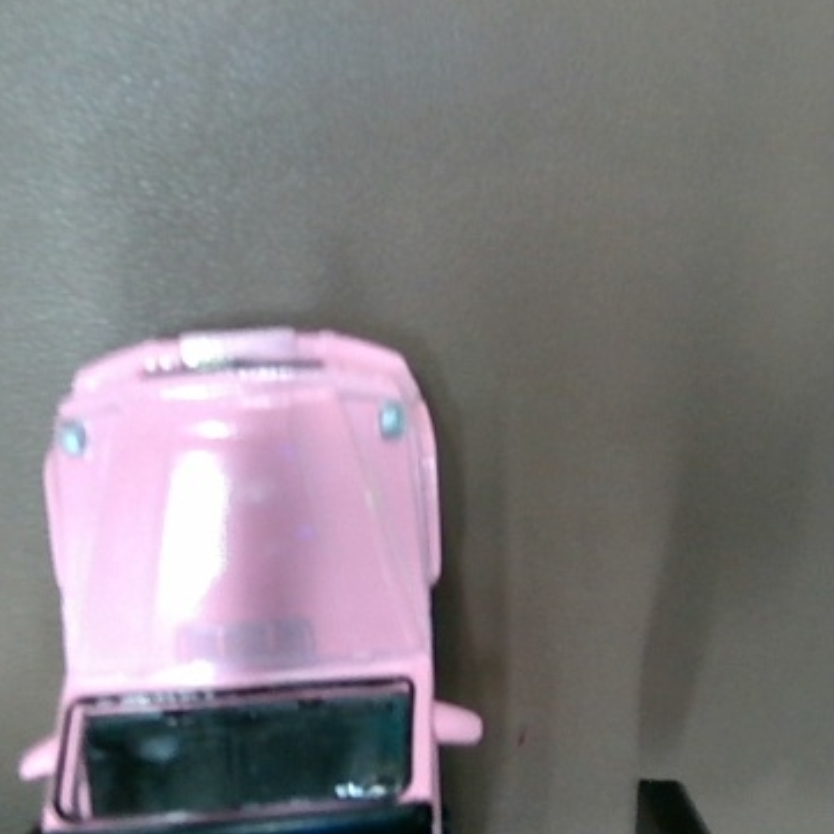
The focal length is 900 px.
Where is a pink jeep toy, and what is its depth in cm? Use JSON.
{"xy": [239, 761], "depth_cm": 12.2}
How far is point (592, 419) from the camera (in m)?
0.14
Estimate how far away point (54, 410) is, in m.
0.14
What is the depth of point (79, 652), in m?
0.13
